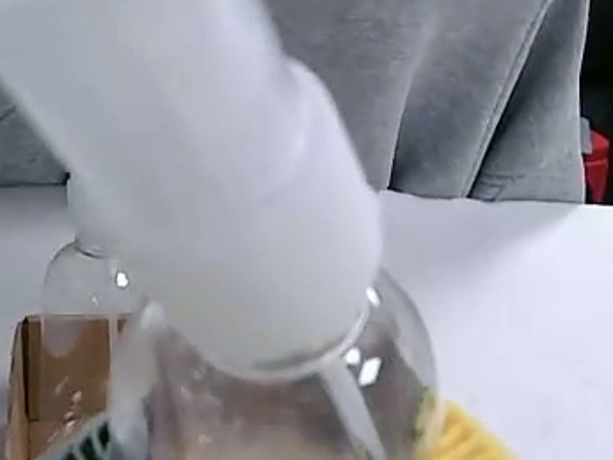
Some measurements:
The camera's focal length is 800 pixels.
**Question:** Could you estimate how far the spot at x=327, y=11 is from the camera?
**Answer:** 15.7 inches.

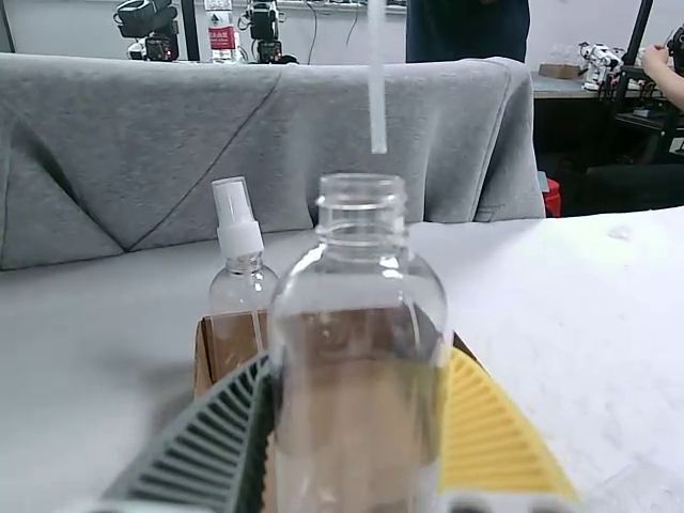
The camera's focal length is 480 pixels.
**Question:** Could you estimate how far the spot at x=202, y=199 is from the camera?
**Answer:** 15.8 inches.

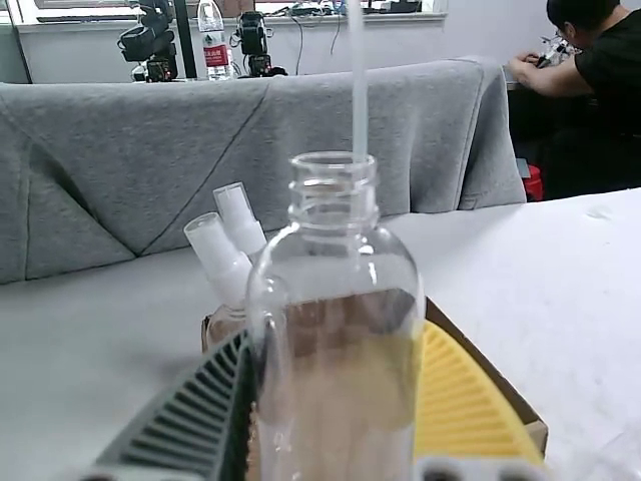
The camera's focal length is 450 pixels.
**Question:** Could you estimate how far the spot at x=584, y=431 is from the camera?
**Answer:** 9.9 inches.

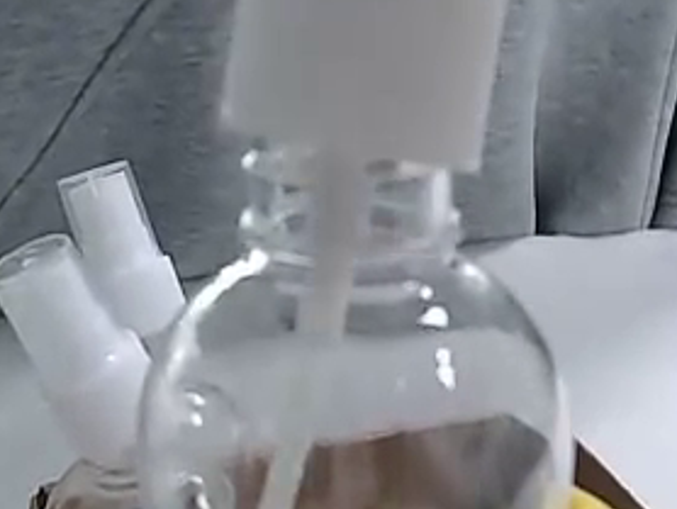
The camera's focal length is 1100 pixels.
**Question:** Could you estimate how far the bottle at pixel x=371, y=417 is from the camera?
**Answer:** 3.5 inches.

